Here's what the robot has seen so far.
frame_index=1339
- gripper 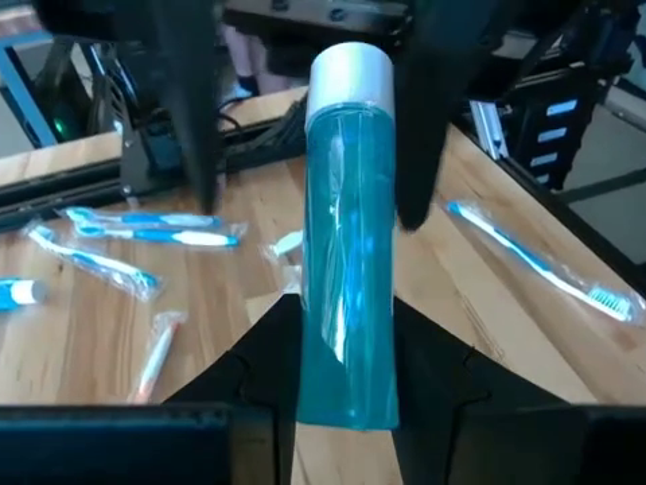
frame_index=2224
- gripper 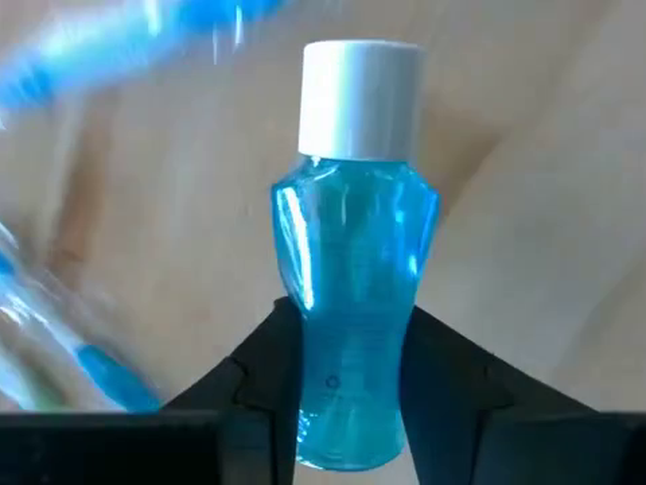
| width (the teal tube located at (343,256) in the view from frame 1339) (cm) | 1.9 |
